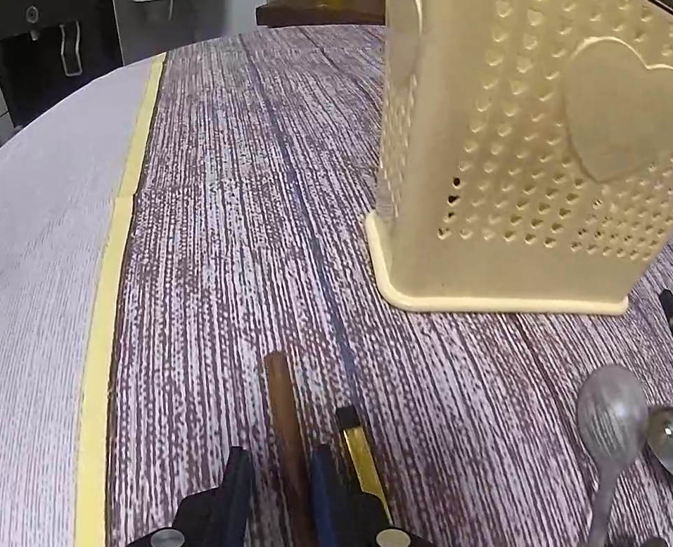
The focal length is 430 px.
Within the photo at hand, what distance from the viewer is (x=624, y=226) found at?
142mm

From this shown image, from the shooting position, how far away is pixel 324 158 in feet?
0.809

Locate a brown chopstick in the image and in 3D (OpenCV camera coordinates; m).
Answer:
(295, 476), at (-0.012, 0.060, 0.118)

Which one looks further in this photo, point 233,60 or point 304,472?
point 233,60

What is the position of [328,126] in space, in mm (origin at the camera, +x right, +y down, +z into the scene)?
(-3, -99, 277)

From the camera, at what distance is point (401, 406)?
0.455 feet

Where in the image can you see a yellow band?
(361, 455)

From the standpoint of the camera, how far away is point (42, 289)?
16.3cm

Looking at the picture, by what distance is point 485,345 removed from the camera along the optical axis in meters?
0.160

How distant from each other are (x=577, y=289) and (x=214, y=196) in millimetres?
179

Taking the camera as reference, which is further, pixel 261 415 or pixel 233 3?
pixel 233 3

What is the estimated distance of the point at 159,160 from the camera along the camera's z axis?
241 millimetres

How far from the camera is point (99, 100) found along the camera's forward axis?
1.051 ft

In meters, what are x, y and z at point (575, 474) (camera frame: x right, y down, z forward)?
(0.087, 0.065, 0.124)

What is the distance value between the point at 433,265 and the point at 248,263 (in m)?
0.076

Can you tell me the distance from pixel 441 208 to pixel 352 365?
62 mm

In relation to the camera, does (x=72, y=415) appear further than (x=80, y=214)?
No

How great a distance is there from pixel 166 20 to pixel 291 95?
48.3cm

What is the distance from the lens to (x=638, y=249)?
0.152m
